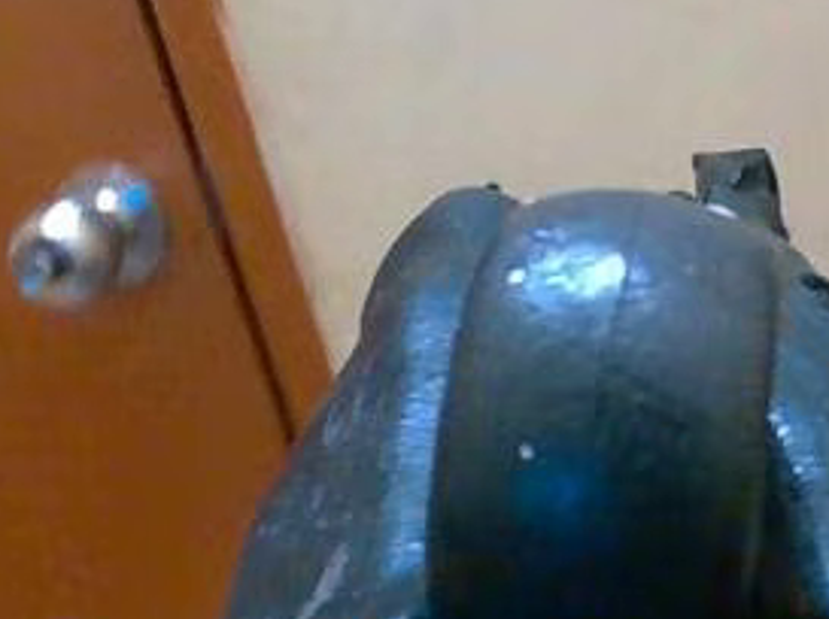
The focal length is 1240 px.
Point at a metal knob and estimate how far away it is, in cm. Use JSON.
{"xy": [92, 235], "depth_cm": 58.4}
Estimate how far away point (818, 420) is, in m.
0.065
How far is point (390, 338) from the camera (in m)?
0.074
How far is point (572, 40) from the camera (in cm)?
51.2
